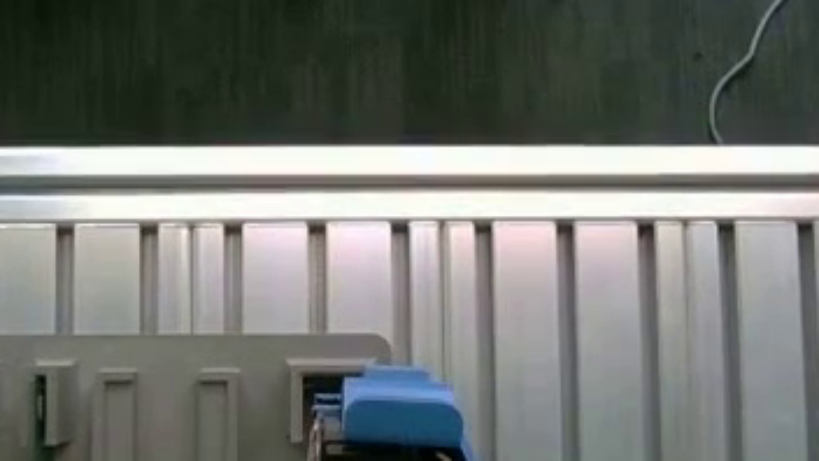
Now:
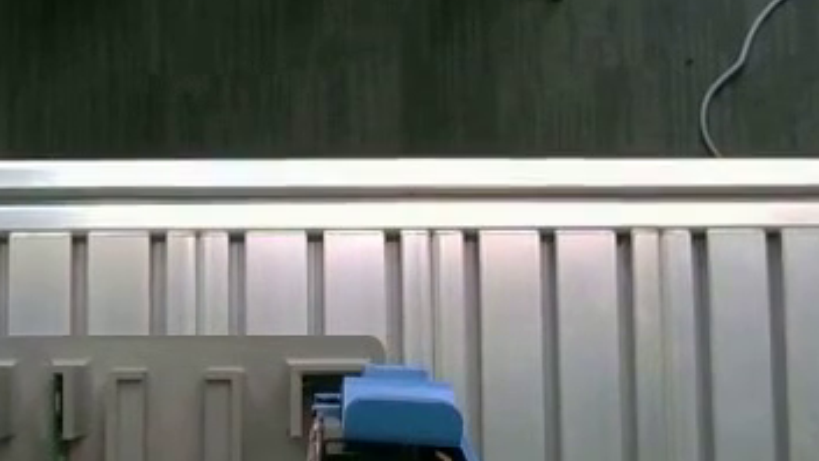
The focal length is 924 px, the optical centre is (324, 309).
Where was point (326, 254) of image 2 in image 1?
[329, 247]
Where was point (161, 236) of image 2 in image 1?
[153, 227]
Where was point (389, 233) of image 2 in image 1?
[396, 225]
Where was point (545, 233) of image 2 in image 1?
[563, 225]
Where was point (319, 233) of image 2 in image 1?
[322, 225]
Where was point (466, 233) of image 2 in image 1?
[478, 225]
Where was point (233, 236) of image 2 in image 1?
[229, 227]
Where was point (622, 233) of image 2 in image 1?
[644, 225]
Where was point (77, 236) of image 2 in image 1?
[63, 227]
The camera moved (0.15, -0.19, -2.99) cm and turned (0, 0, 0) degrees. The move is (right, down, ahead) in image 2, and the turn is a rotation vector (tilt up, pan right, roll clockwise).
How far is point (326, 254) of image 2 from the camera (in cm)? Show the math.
Match in image 1: (329, 247)
Lens distortion: small
With the camera's turn undone = (329, 247) rotated by (0, 0, 0) degrees = (329, 247)
Parallax in y = 247 - 254 = -7 px, too small to triangulate
Estimated depth ≈ 46.9 cm
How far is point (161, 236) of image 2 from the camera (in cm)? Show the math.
Match in image 1: (153, 227)
Lens distortion: small
With the camera's turn undone = (153, 227) rotated by (0, 0, 0) degrees = (153, 227)
Parallax in y = 227 - 236 = -9 px, too small to triangulate
Estimated depth ≈ 46.9 cm
